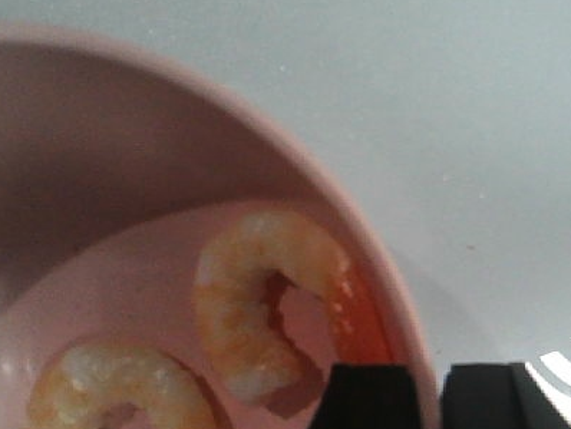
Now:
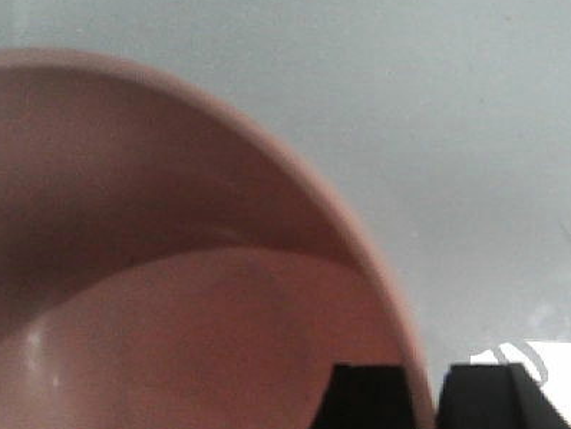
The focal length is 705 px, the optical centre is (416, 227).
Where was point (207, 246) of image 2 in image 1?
out of view
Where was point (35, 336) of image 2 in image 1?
out of view
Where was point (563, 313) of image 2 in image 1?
out of view
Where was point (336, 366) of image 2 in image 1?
on the gripper
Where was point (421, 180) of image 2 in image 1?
out of view
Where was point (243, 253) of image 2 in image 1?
out of view
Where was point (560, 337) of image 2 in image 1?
out of view
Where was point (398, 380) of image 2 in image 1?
on the gripper
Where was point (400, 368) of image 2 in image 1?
on the gripper
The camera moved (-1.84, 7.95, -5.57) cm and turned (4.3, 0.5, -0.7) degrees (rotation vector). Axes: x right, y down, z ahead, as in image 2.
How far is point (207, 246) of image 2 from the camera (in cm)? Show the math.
Same point in image 1: out of view, so can't triangulate
Depth by eye ≈ 17.5 cm
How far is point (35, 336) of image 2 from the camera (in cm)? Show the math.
Same point in image 1: out of view, so can't triangulate
Depth by eye ≈ 16.7 cm
